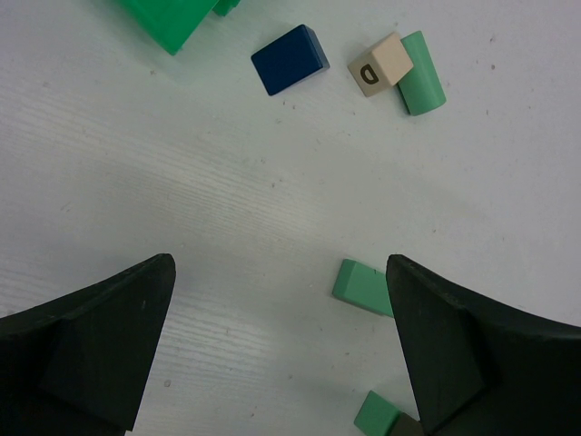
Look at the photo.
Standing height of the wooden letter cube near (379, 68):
2.7 cm
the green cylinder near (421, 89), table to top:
2.7 cm
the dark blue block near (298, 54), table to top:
2.6 cm
